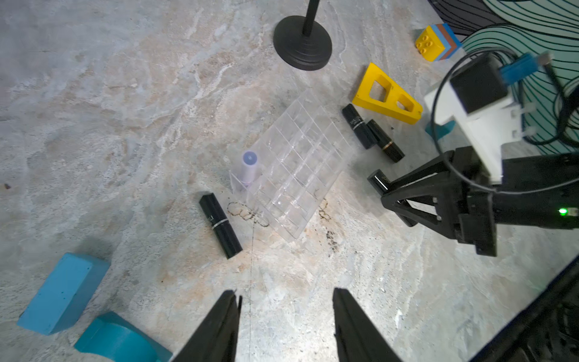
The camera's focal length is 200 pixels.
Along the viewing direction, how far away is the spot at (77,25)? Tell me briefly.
I'd estimate 11.6 inches.
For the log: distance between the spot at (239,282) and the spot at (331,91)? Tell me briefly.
Straight line: 12.6 inches.
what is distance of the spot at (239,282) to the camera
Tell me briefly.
The spot at (239,282) sits about 9.3 inches away.
